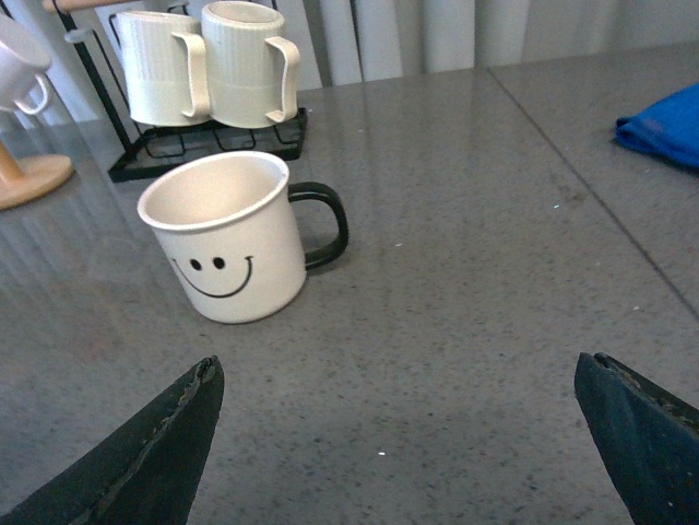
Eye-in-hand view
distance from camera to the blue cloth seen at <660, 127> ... 37.6 centimeters.
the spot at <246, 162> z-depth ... 30.0 centimeters.
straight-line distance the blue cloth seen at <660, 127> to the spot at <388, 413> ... 35.4 centimeters.
